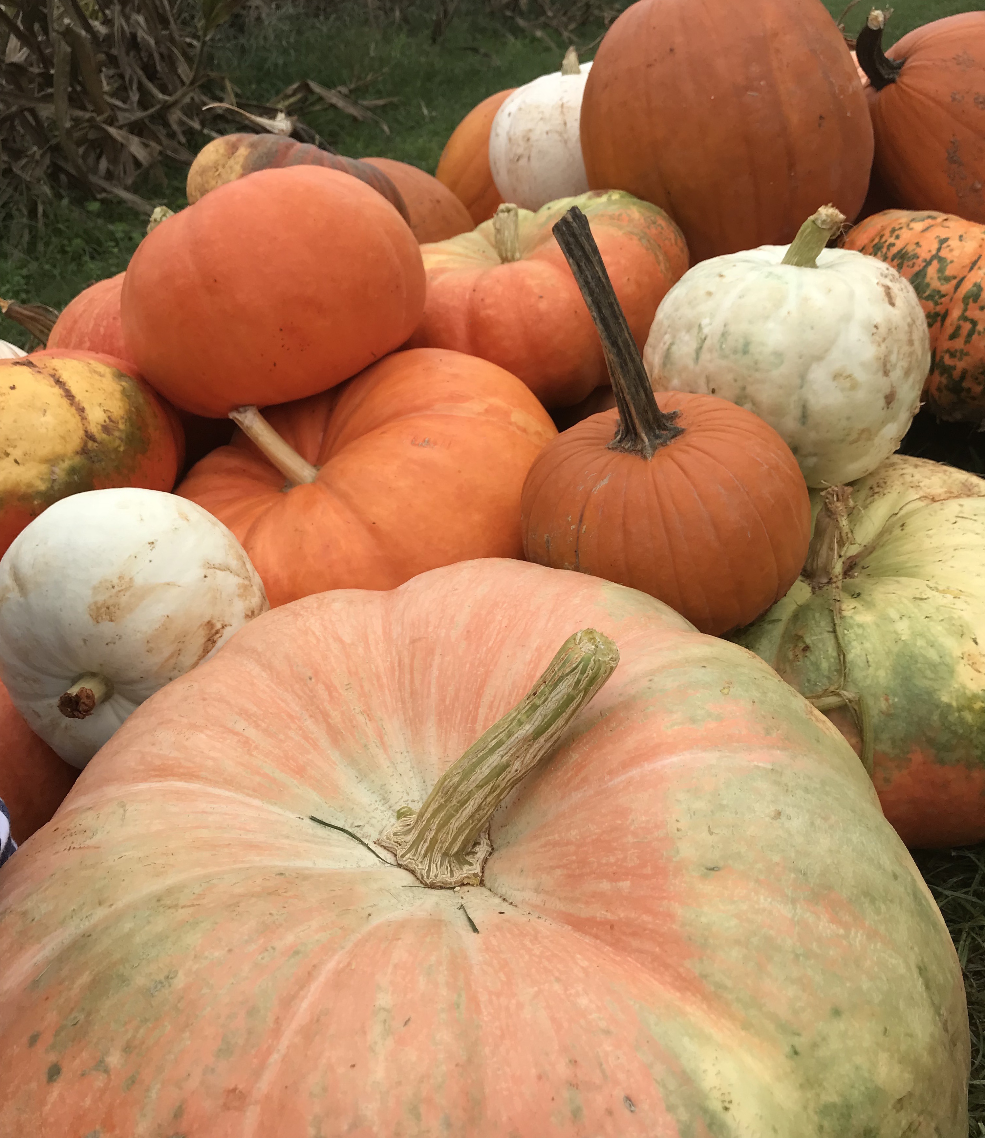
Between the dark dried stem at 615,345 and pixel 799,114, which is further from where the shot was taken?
pixel 799,114

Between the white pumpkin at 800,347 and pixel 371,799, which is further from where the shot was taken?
white pumpkin at 800,347

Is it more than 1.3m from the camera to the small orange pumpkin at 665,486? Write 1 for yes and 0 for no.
0

